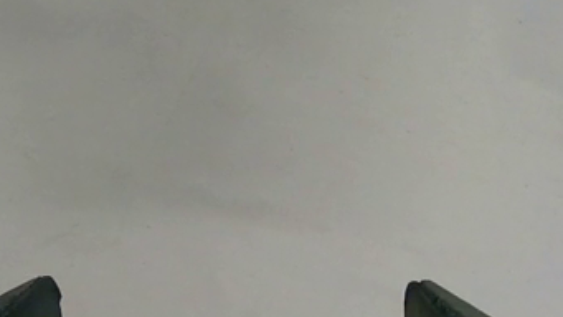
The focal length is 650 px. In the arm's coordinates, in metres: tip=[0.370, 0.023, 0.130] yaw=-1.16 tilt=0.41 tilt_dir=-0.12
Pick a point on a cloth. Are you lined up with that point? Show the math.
Cloth: at (227, 63)
Where the gripper would land: (182, 114)
Offset right in the picture ~ 0.018 m
Offset up in the picture ~ 0.018 m
Picture right, in the arm's axes = (cos(yaw), sin(yaw)) = (cos(-1.16), sin(-1.16)) = (0.399, -0.917)
Picture up, in the arm's axes = (-sin(yaw), cos(yaw)) = (0.917, 0.399)
Move = offset right * picture right + offset up * picture up = 0.018 * (0.399, -0.917) + 0.018 * (0.917, 0.399) = (0.024, -0.009) m
Target = tip + move = (0.370, 0.023) + (0.024, -0.009) = (0.394, 0.014) m
Distance to move = sqrt(0.024**2 + (-0.009)**2) = 0.026 m
Lined up (within 0.02 m)? 0.026 >= 0.02, so no
